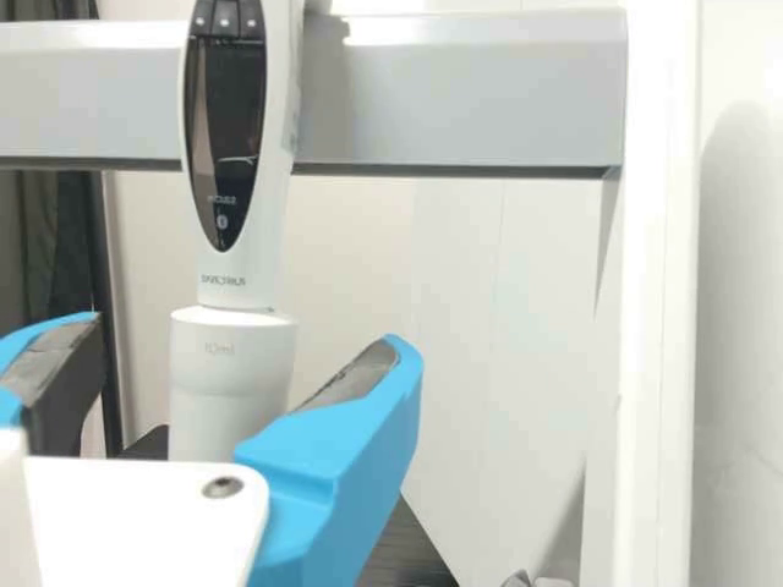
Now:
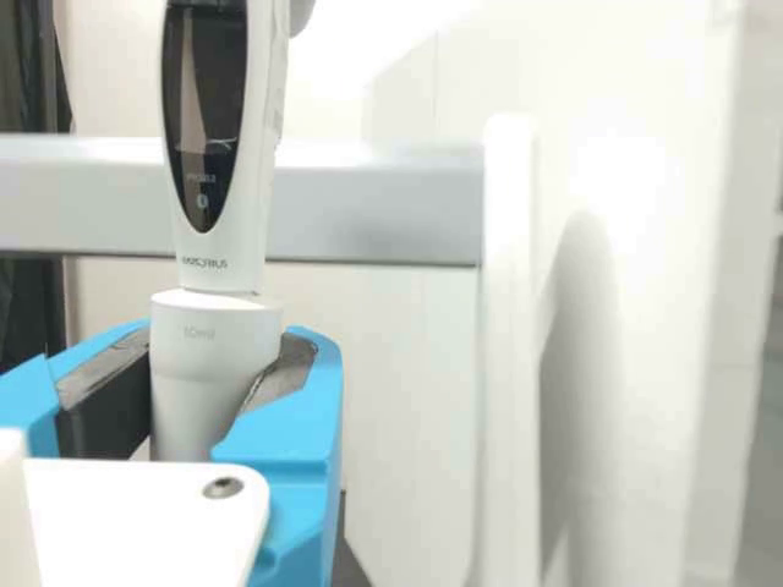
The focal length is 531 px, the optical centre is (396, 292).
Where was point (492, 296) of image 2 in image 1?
[632, 208]
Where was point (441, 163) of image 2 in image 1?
[560, 31]
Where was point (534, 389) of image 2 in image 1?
[690, 330]
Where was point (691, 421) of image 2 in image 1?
out of view
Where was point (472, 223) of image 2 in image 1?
[603, 111]
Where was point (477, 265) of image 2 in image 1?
[606, 170]
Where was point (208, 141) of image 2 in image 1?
moved
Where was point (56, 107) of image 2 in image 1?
hidden
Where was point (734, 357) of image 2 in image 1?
out of view
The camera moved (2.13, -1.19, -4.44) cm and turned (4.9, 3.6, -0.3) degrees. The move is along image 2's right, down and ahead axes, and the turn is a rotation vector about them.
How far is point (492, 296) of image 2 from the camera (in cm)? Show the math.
In image 1: (632, 208)
Lens distortion: small
Corrected for the turn = (632, 208) rotated by (-4.9, -3.6, 0.3) degrees = (591, 257)
Disparity in x = 591 - 492 = 99 px
Pixels from centre = 591 - 396 = 195 px
Depth = (focal length · move right - pixels from centre · move ahead) / disparity = (531 · 2.13 - 195 · (-4.44)) / 99 = (1131.03 - (-865.8)) / 99 = 1996.83 / 99 = 20.2 cm
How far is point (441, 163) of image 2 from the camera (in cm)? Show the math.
In image 1: (560, 31)
Lens distortion: small
Corrected for the turn = (560, 31) rotated by (-4.9, -3.6, 0.3) degrees = (520, 90)
Disparity in x = 520 - 441 = 79 px
Pixels from centre = 520 - 396 = 124 px
Depth = (focal length · move right - pixels from centre · move ahead) / disparity = (531 · 2.13 - 124 · (-4.44)) / 79 = (1131.03 - (-550.56)) / 79 = 1681.59 / 79 = 21.3 cm
